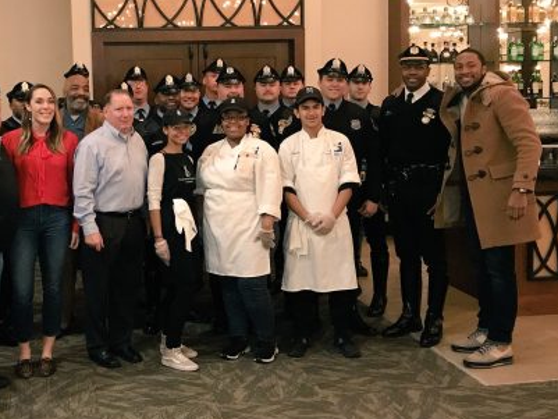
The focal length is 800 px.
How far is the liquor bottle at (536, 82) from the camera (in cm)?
761.7
